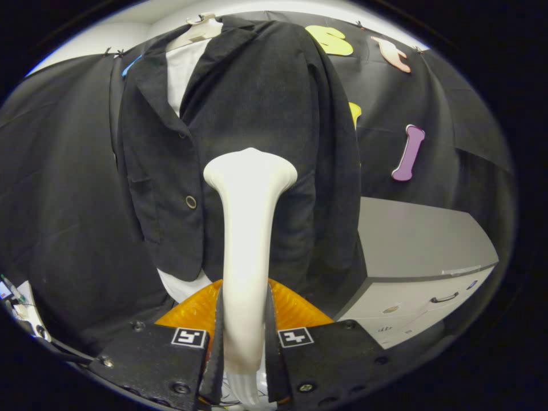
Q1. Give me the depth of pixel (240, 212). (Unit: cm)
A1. I'd say 13.4 centimeters.

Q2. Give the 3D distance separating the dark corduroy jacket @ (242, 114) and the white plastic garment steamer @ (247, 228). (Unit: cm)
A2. Roughly 17.8 centimeters.

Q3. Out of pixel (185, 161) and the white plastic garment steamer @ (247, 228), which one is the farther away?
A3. Pixel (185, 161), by depth.

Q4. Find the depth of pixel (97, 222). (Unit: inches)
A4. I'd say 24.0 inches.

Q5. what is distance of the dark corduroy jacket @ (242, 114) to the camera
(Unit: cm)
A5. Roughly 21.1 centimeters.

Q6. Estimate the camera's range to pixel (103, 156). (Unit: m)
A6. Depth: 0.582 meters.

